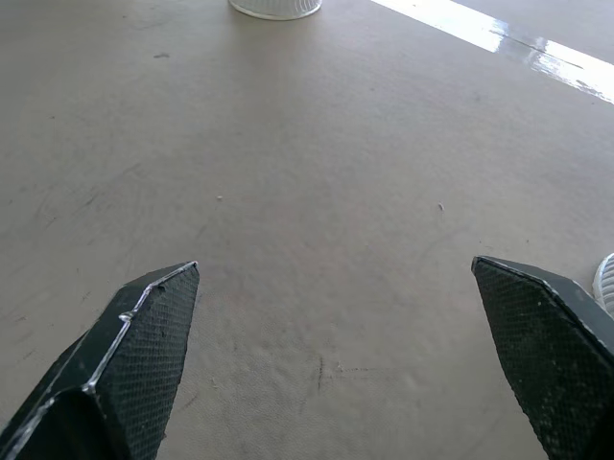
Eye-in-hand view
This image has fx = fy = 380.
what is distance of the point at 160,216 to the camera
Roughly is fine. Roughly 16 cm.
Work out how far the point at 530,213 is from the camera's viewpoint. Roughly is fine. Depth: 17 cm.
Could you tell me how far apart the point at 203,19 and the point at 530,213 really are? Roughly is fine. They're about 23 cm apart.
Guess how far the point at 203,19 is from the lens. Roughly is fine. The camera is 25 cm from the point at 203,19.
Estimate the distance between the camera and the point at 322,53. Roughly is fine. Close to 24 cm.
The point at 181,37 — depth? Roughly is fine. The point at 181,37 sits about 24 cm away.
How much extra depth does the point at 408,265 have over the point at 554,356? Roughly is fine. 8 cm more distance.
